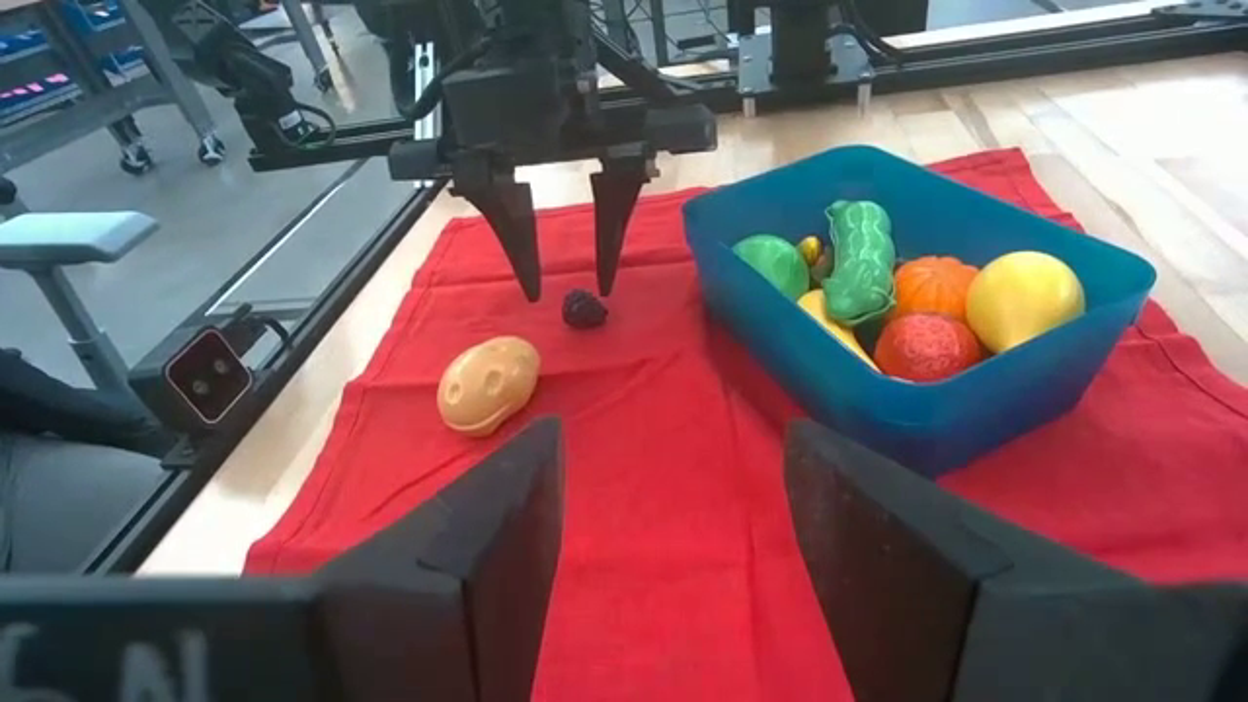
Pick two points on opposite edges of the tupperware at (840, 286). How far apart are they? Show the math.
Actual size ~ 19.7 cm
Edge pixels: (684, 223), (1085, 387)
Size in pixels = sqrt((1085 - 684)**2 + (387 - 223)**2) = 433 px
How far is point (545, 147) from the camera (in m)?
0.323
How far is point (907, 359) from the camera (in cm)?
27.0
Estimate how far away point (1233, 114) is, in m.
0.459
